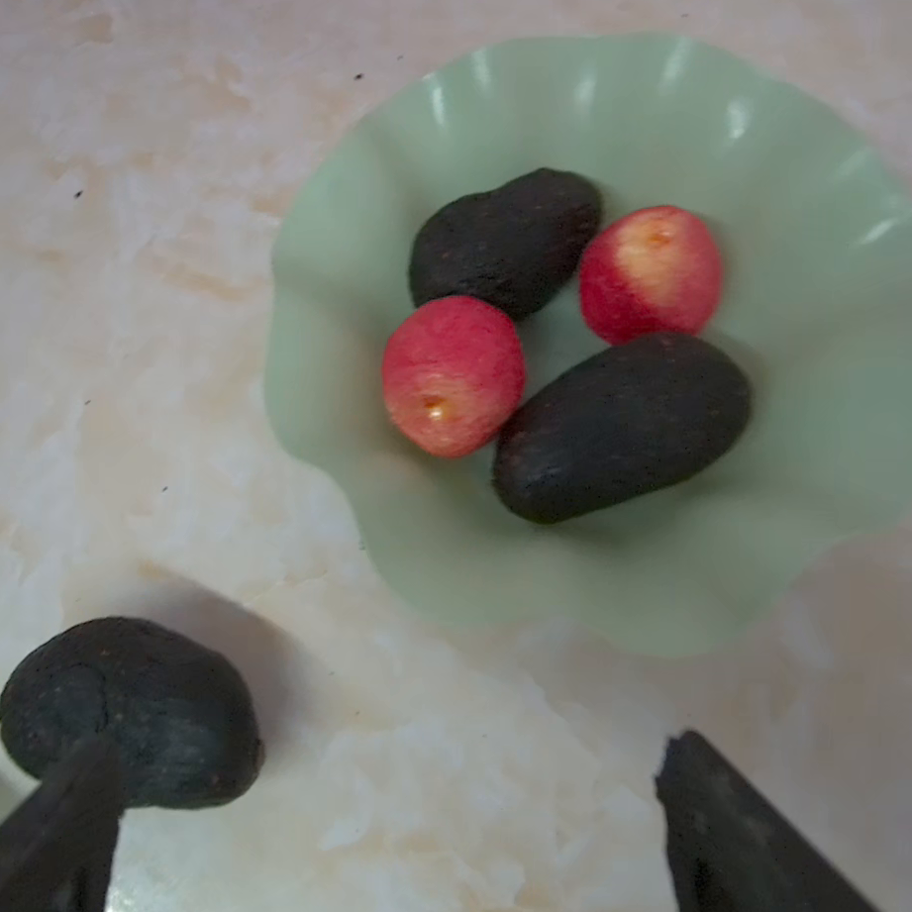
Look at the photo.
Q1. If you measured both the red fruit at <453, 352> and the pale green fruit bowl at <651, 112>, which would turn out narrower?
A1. red fruit

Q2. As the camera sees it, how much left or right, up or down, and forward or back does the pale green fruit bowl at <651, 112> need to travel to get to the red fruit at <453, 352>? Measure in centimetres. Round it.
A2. left: 9, then down: 9, then back: 4

